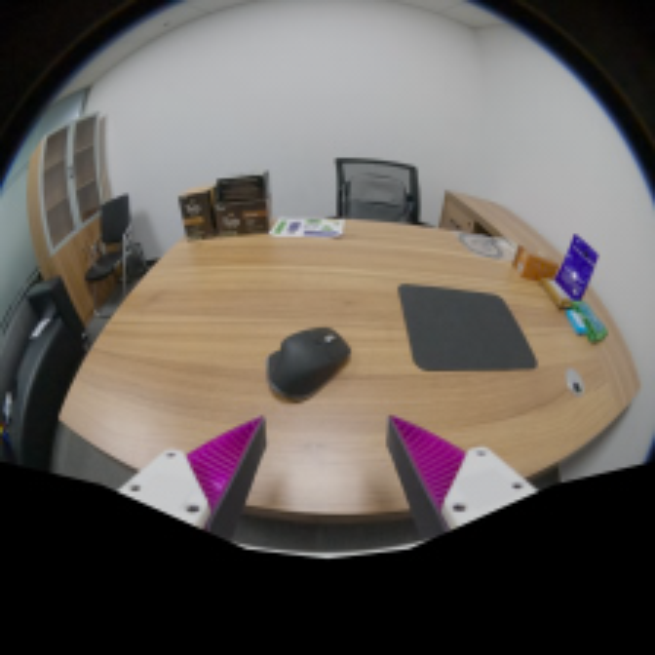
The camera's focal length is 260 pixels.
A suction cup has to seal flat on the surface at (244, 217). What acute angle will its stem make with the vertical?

approx. 89°

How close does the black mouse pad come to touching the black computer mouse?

approx. 3.8 inches

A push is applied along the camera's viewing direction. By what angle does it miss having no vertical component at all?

approx. 44°

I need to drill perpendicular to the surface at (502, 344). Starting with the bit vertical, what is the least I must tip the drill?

approx. 0°

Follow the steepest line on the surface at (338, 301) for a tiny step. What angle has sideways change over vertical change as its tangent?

approx. 90°

